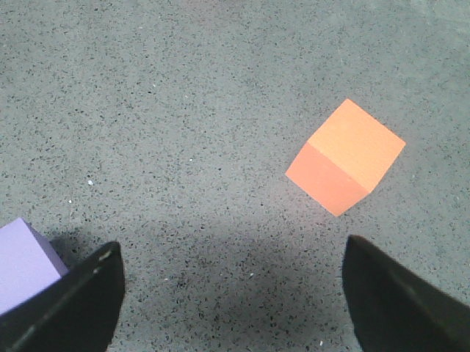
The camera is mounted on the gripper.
Q: Would a 4.6 cm advance of the TCP along its approach vector fall short of the purple cube seen at (31, 267)?
Options: Yes | No
A: Yes
Q: If the gripper moves 30 cm in the direction it points, is it still short of the orange cube seen at (340, 165), or not?
Options: No | Yes
A: No
Q: left/right distance from the fingertips to the orange cube seen at (340, 165)
Options: right by 7.7 cm | left by 7.7 cm
A: right by 7.7 cm
